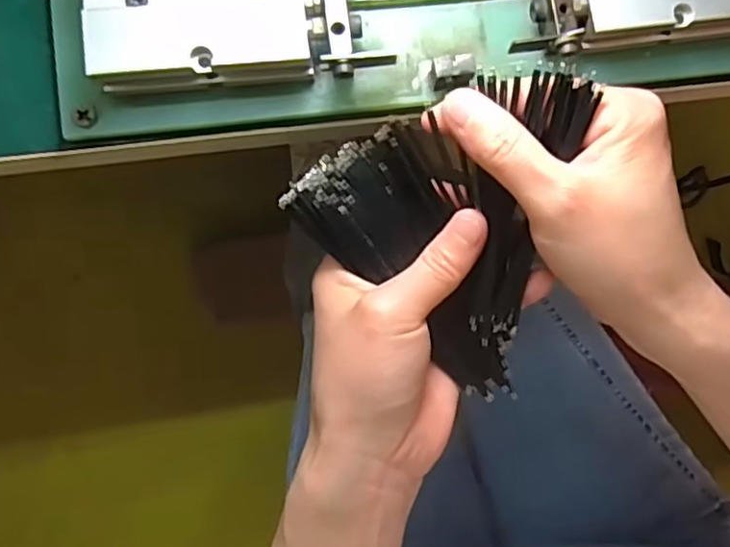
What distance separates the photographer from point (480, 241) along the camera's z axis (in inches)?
9.36

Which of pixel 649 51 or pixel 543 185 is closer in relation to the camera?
pixel 543 185

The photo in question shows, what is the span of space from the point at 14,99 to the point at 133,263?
791 mm

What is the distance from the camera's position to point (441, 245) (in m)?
0.243

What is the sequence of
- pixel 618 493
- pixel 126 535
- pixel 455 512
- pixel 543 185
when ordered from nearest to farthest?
pixel 543 185, pixel 618 493, pixel 455 512, pixel 126 535

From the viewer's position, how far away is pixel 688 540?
0.424m

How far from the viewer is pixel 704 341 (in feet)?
0.696

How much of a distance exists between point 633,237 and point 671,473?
1.038ft

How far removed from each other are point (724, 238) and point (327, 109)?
0.946 m

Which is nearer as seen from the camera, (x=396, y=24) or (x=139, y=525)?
(x=396, y=24)

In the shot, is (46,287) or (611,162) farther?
(46,287)

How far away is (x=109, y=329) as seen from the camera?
101.3 centimetres

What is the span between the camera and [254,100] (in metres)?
0.248

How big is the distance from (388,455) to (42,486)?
2.916ft

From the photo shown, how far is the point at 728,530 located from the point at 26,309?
95.1 cm

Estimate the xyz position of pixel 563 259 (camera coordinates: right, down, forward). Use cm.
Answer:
(6.8, -0.5, 21.4)

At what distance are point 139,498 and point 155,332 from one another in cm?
23.1

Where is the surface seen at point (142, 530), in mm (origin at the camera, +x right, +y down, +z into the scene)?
(-301, 355, 975)

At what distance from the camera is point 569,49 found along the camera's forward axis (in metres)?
0.229

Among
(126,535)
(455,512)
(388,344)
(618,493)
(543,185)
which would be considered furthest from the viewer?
(126,535)

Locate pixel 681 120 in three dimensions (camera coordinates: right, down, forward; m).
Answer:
(0.462, -0.223, 0.883)

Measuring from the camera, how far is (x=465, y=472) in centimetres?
51.2

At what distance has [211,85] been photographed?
0.798 ft
